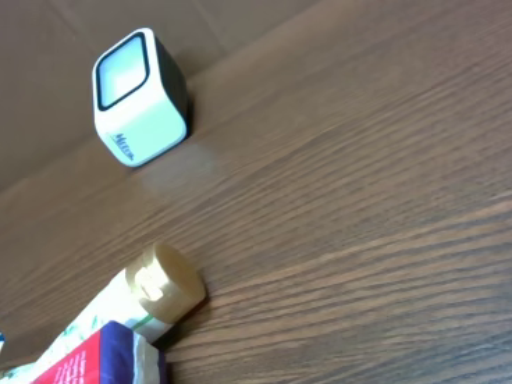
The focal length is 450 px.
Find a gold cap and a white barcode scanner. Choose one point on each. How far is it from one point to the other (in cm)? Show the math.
Gold cap: pixel (164, 283), depth ≈ 26.9 cm
White barcode scanner: pixel (139, 92), depth ≈ 45.1 cm
Gap in the image plane ≈ 18.7 cm
Depth gap = 45.1 - 26.9 = 18.2 cm
Distance = √(gap in the image plane² + depth gap²) = √(18.7² + 18.2²) = 26.1 cm
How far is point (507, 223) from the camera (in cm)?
21.3
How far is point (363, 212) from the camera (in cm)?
26.9
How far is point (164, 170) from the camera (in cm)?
45.8
